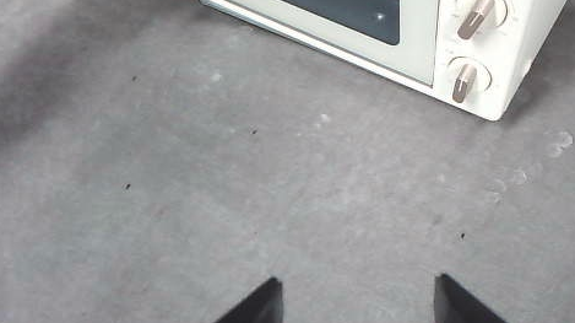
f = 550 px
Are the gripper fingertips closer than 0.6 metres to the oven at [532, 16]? Yep.
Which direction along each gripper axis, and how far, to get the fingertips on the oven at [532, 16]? 0.118 metres to the right, 0.028 metres up, 0.278 metres forward.
